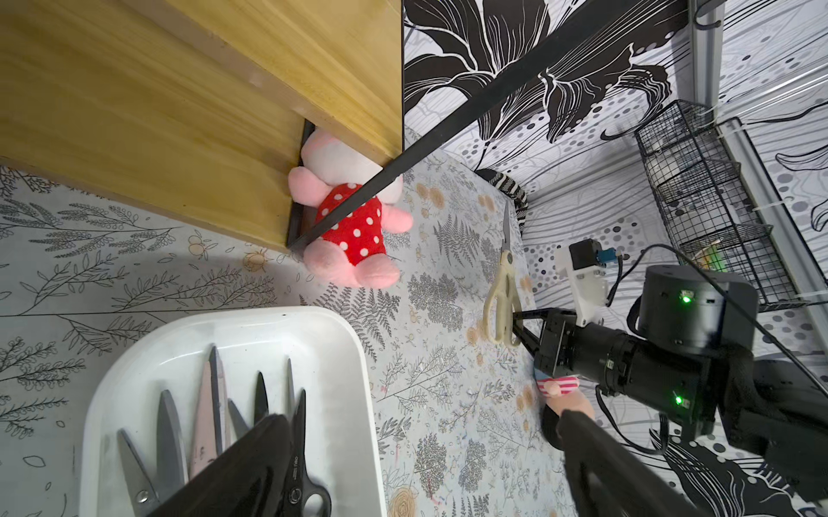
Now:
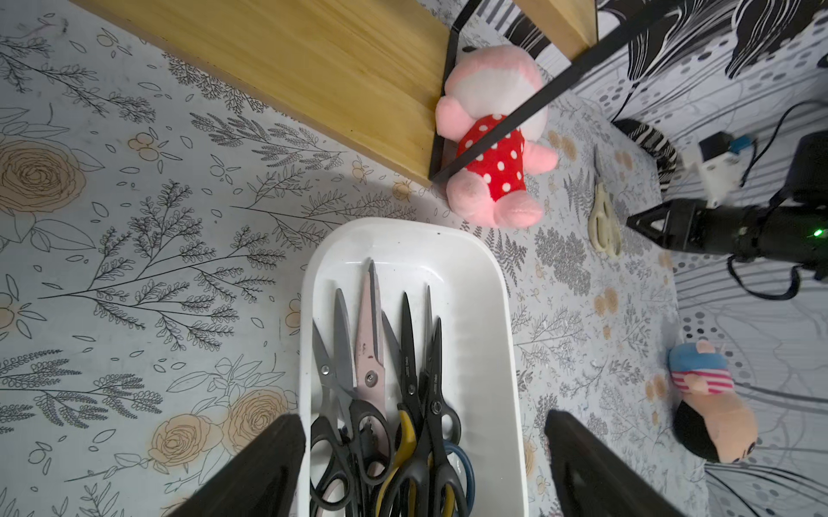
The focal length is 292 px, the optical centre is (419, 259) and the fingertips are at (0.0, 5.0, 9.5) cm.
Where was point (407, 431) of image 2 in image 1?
out of view
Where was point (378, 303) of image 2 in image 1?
[223, 393]
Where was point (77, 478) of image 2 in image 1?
out of view
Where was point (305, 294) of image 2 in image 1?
[91, 421]
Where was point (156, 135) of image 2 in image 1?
out of view
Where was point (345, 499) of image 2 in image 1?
out of view
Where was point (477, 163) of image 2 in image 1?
[332, 232]
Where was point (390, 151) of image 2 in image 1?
[236, 223]
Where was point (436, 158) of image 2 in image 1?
[295, 223]
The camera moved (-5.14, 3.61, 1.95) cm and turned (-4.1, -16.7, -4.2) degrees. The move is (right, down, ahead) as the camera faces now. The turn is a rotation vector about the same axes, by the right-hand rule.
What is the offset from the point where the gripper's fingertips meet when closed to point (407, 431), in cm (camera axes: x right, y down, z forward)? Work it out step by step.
Match in image 1: out of view, so can't triangulate
Estimated depth ≈ 22.7 cm
Right of the camera ≈ -0.9 cm
Down from the camera ≈ 12.5 cm
Offset = (right, down, depth) - fingertips = (-0.9, 12.5, 22.7) - (0.0, 5.0, 9.5) = (-0.9, 7.5, 13.2) cm
Would the fingertips close on that exact spot? no
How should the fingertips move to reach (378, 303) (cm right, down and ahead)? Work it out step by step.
Match in image 1: (223, 393)
Lens distortion: small
Corrected for the turn = (223, 393) rotated by (4.1, 16.7, 4.2) degrees = (325, 343)
Disparity in x = 325 - 378 = -53 px
Pixels from centre = 325 - 419 = -94 px
Depth = (focal length · move right - pixels from centre · move ahead) / disparity = (292 · (-5.14) - (-94) · 1.95) / (-53) = (-1500.88 - (-183.3)) / (-53) = -1317.58 / (-53) = 24.9 cm
Right of the camera ≈ -3.5 cm
Down from the camera ≈ 3.5 cm
Offset = (right, down, depth) - fingertips = (-3.5, 3.5, 24.9) - (0.0, 5.0, 9.5) = (-3.5, -1.5, 15.4) cm
Would the fingertips close on that exact spot? no
